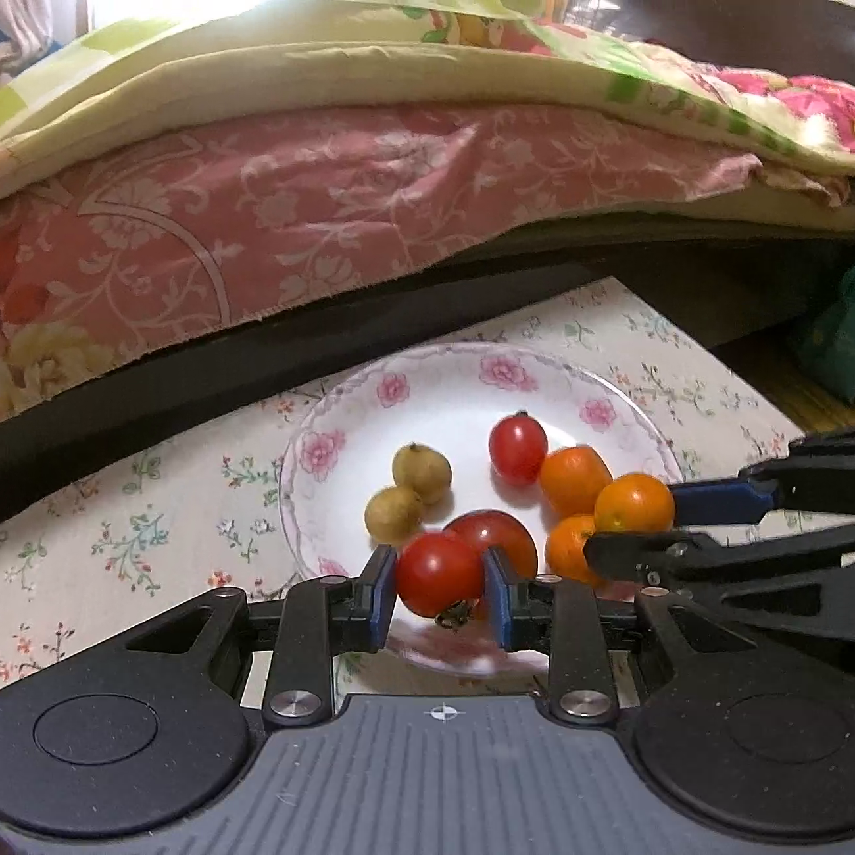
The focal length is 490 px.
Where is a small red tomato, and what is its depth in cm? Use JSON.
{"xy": [439, 574], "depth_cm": 14.0}
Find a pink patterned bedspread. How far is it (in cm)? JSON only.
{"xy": [314, 198], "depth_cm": 24.0}
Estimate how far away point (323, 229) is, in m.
0.25
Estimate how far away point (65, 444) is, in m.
0.23
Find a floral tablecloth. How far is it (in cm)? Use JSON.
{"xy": [116, 527], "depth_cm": 21.9}
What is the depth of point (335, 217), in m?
0.25
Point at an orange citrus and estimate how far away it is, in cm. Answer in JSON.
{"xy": [573, 477], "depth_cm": 20.9}
